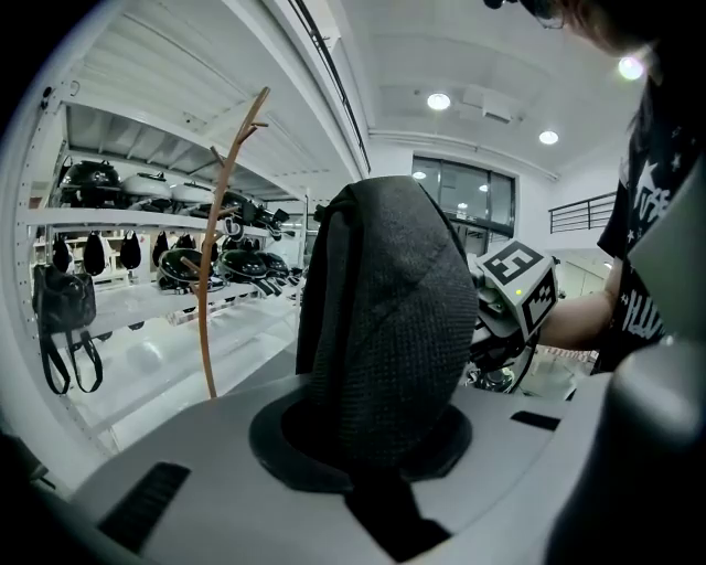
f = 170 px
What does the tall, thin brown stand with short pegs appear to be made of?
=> It appears to be made of wood.
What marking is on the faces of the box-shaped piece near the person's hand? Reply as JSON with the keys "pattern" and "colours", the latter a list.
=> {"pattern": "blocky square marker", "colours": ["black", "white"]}
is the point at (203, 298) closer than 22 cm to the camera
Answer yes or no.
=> No.
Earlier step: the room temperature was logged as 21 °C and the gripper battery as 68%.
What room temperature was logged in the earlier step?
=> 21 °C
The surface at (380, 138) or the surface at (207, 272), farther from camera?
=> The surface at (380, 138).
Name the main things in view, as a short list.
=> Backpack, shelves, bags, branch-like stand, person, ceiling lights
